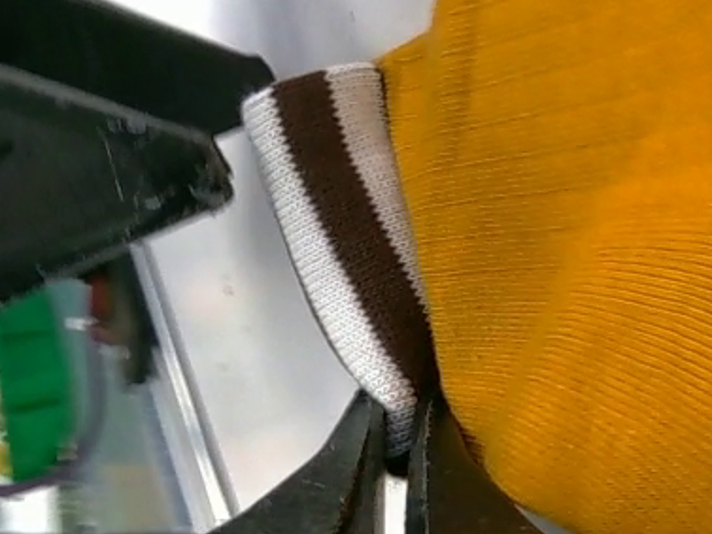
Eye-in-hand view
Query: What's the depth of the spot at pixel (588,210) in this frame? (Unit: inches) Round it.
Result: Around 4in
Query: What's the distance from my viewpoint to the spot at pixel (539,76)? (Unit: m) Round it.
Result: Around 0.11m
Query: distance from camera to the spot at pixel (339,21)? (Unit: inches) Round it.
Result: Around 7in
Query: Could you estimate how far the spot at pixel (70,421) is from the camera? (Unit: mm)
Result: Around 731mm
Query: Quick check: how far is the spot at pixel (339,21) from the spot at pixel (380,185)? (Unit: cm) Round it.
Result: Around 5cm
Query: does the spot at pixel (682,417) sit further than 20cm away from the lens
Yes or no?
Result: No
